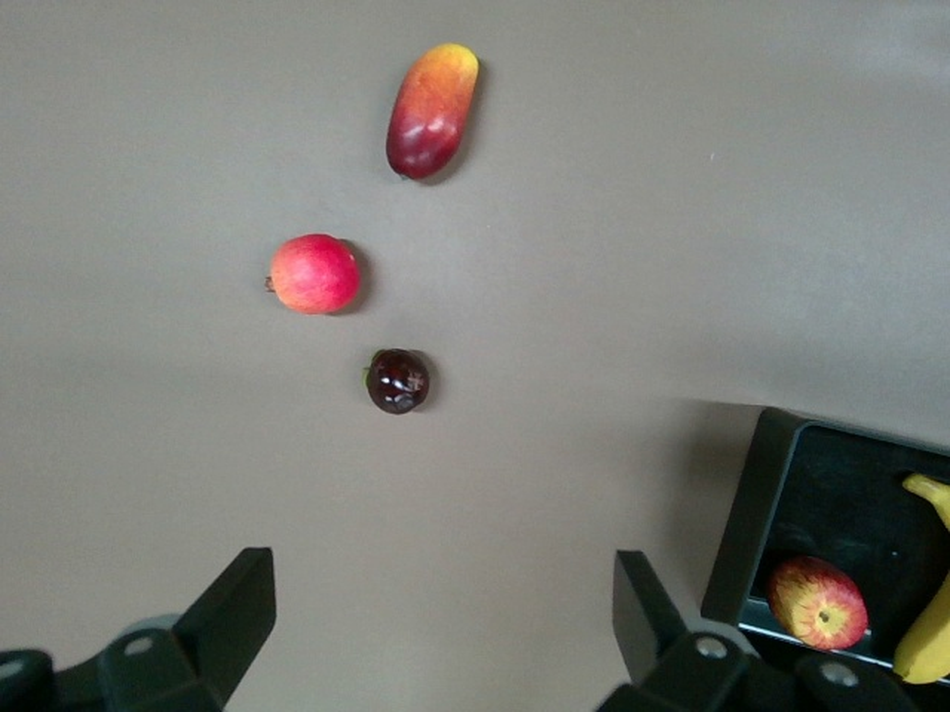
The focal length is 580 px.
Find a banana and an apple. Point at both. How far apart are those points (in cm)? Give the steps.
Banana: at (922, 656), depth ≈ 51.2 cm
Apple: at (817, 601), depth ≈ 48.3 cm
Difference in the image plane ≈ 12.6 cm
Depth difference = 51.2 − 48.3 = 2.9 cm
Straight-line distance = √(difference in the image plane² + depth difference²) = √(12.6² + 2.9²) = 12.9 cm
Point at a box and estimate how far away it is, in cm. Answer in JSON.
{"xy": [820, 493], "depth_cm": 53.4}
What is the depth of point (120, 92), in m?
0.586
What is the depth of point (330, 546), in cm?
61.8
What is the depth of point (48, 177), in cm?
61.0
